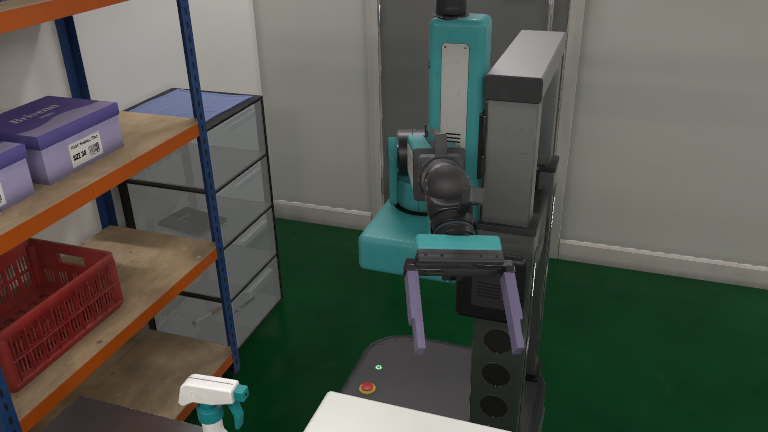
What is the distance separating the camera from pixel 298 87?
3217mm

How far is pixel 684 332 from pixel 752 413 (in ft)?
1.45

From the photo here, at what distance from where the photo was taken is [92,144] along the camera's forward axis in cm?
175.1

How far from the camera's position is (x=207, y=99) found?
2.46 m

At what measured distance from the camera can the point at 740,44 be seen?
2.53m

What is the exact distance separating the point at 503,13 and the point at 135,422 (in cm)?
216.3

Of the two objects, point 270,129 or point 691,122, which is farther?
point 270,129

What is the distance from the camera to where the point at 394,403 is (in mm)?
1922

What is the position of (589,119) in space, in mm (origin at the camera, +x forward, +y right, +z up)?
(2836, 849, 398)

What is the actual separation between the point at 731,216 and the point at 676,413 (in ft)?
3.22

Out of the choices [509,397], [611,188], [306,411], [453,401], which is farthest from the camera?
[611,188]

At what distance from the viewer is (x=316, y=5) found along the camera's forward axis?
3012 millimetres

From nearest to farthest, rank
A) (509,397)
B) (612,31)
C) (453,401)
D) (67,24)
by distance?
(509,397), (453,401), (67,24), (612,31)

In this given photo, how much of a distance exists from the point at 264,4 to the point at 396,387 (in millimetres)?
1912

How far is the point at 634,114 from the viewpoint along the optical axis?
9.080 ft

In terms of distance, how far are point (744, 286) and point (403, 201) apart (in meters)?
1.97

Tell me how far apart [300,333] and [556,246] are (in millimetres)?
1237

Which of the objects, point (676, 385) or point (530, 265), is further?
point (676, 385)

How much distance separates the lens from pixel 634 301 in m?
2.83

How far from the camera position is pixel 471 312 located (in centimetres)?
151.9

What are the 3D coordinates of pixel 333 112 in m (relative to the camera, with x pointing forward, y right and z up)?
(3.213, -0.236, 0.484)

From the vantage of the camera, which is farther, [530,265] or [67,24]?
[67,24]

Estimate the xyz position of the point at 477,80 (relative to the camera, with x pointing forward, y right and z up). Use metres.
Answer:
(1.314, 0.179, 0.259)
